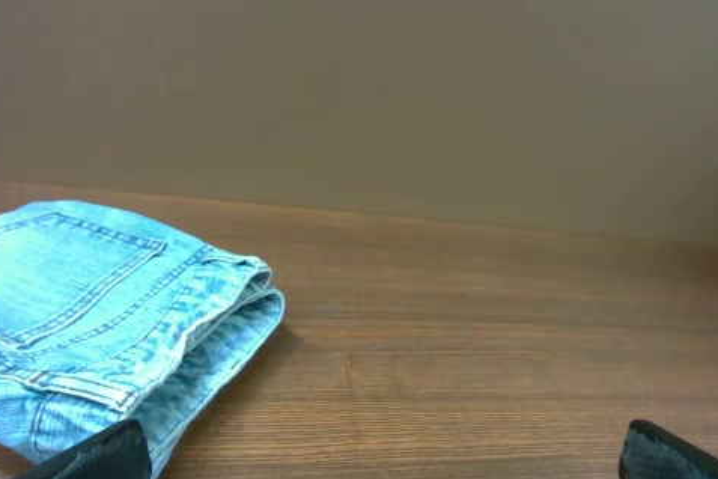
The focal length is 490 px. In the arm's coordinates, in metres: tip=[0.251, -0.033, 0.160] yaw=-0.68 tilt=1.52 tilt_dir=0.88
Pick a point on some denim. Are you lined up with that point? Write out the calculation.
Denim: pixel (89, 318)
Where the gripper would land if it went straight down: below the picture
Offset right in the picture ~ -0.173 m
Offset up in the picture ~ 0.192 m
Picture right, in the arm's axes = (cos(yaw), sin(yaw)) = (cos(-0.68), sin(-0.68)) = (0.778, -0.629)
Picture up, in the arm's axes = (-sin(yaw), cos(yaw)) = (0.629, 0.778)
Move = offset right * picture right + offset up * picture up = -0.173 * (0.778, -0.629) + 0.192 * (0.629, 0.778) = (-0.014, 0.258) m
Target = tip + move = (0.251, -0.033) + (-0.014, 0.258) = (0.237, 0.225) m
Length of the move = sqrt((-0.014)**2 + 0.258**2) = 0.258 m
Lined up (within 0.02 m)? 0.258 >= 0.02, so no
